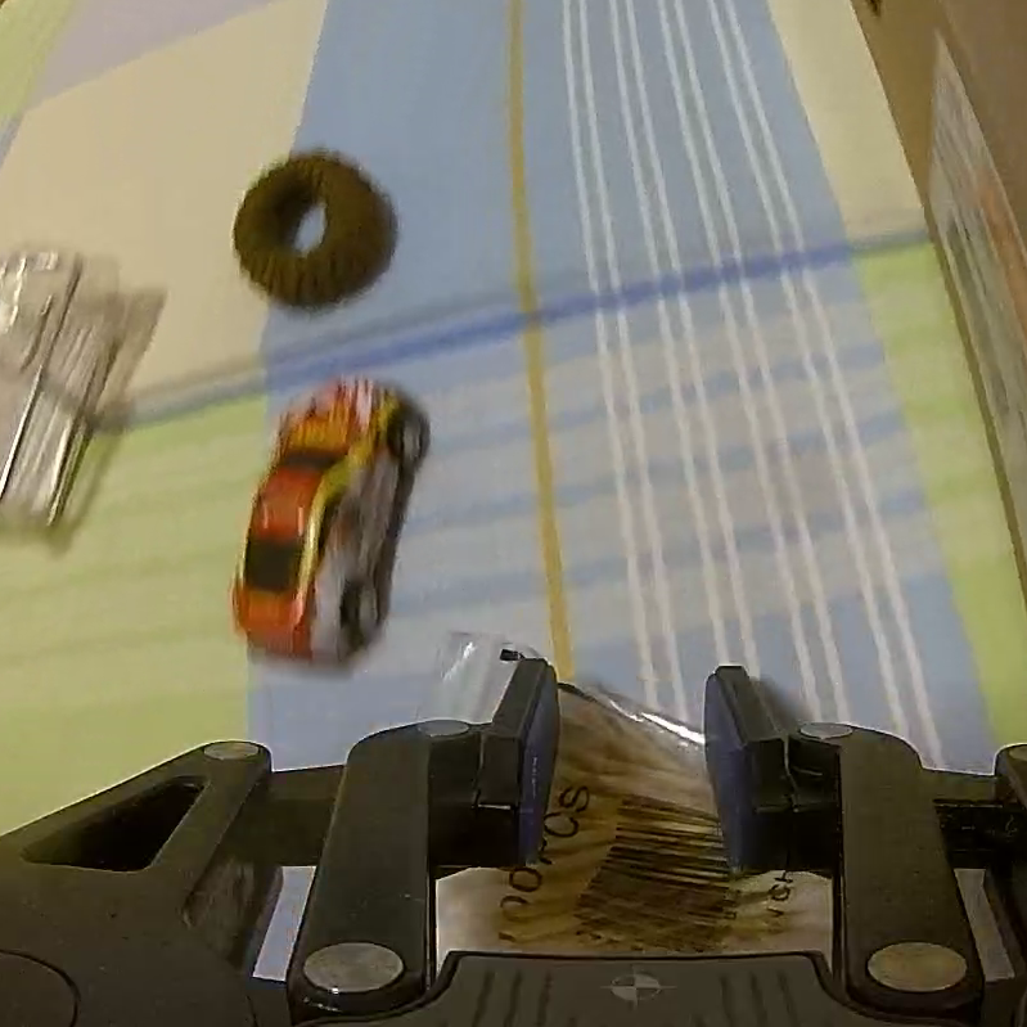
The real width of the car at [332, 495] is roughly 0.029 meters.
